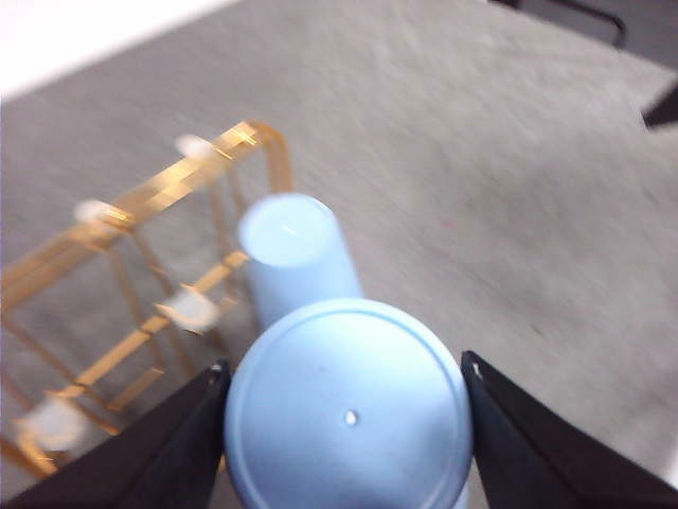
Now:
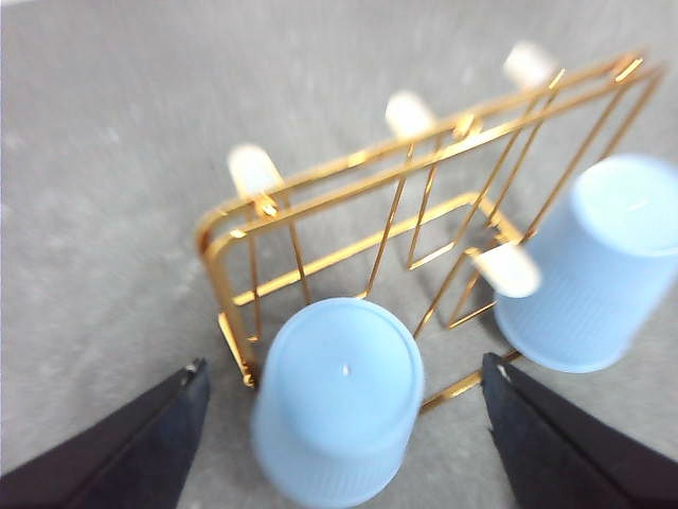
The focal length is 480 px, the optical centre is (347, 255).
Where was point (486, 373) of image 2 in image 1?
on the gripper
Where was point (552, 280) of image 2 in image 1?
[263, 303]
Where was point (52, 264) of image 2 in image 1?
out of view
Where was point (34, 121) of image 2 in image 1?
out of view
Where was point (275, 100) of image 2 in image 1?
[42, 224]
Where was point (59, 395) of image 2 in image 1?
out of view
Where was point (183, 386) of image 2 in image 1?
on the gripper
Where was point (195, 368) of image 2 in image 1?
on the gripper
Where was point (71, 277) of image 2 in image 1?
out of view
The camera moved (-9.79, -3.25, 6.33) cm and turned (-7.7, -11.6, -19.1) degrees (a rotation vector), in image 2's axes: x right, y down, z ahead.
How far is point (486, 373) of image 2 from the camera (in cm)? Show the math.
Match in image 1: it moves with the camera, so can't triangulate
Estimated depth: about 12.0 cm
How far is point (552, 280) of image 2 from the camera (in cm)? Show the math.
Match in image 1: (263, 303)
Lens distortion: small
Without the rotation = (263, 303) rotated by (7.7, 11.6, 19.1) degrees = (359, 225)
Disparity in x = 359 - 552 = -193 px
Pixels from centre = 359 - 347 = 12 px
Depth = (focal length * move right - pixels from centre * move ahead) / disparity = (480 * (-9.79) - 12 * 6.33) / (-193) = (-4699.2 - 75.96) / (-193) = -4775.16 / (-193) = 24.7 cm
